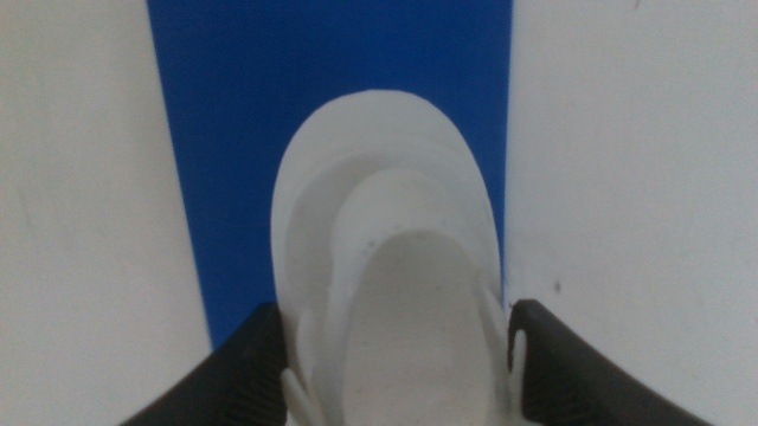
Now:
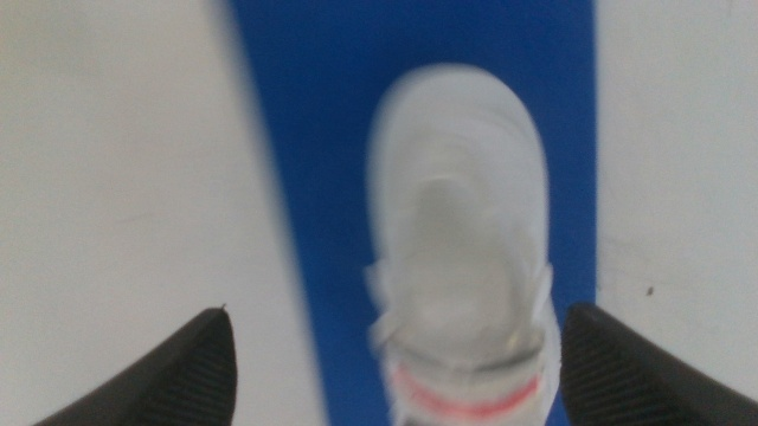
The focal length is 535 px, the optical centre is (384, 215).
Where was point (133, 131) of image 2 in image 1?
out of view
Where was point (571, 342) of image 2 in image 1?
on the gripper
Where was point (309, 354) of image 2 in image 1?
hidden
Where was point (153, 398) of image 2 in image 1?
on the gripper
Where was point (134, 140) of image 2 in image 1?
out of view
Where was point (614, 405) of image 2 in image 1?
on the gripper
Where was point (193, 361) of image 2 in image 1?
on the gripper
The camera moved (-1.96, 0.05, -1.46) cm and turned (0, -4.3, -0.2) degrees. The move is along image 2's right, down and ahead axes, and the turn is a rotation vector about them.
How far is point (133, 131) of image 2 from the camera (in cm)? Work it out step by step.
Same point in image 1: out of view, so can't triangulate
Estimated depth ≈ 19.4 cm
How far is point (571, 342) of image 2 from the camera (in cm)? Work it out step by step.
Same point in image 1: it moves with the camera, so can't triangulate
Estimated depth ≈ 11.3 cm
